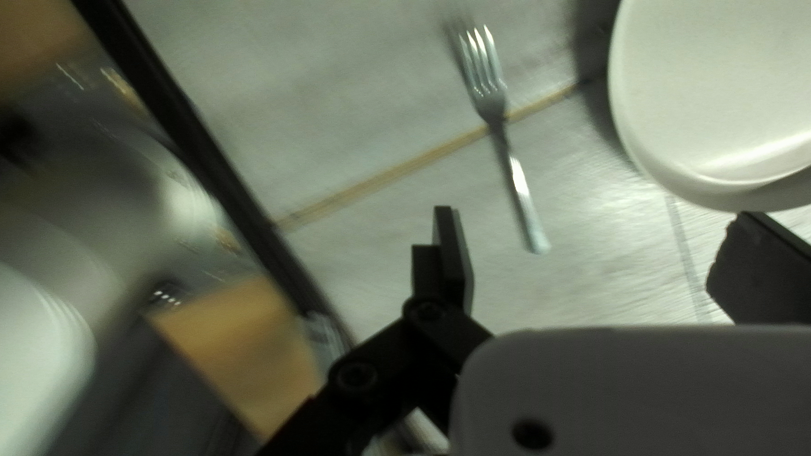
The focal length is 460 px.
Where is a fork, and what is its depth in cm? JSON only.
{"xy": [477, 56], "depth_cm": 31.4}
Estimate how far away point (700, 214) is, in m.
0.371
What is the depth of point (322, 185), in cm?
35.5
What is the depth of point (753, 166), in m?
0.348
